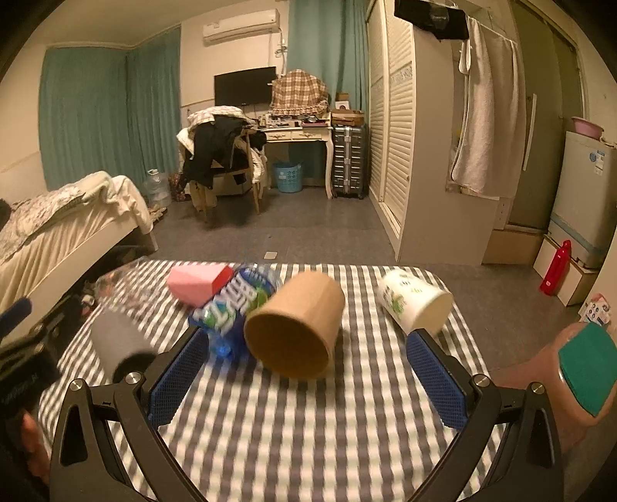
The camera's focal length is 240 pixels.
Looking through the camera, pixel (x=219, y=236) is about 1643 mm away.
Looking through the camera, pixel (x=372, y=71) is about 1721 mm away.
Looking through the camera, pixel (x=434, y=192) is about 1042 mm away.
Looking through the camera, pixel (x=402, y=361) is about 230 mm away.
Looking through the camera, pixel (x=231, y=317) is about 212 mm away.
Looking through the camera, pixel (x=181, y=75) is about 1974 mm away.
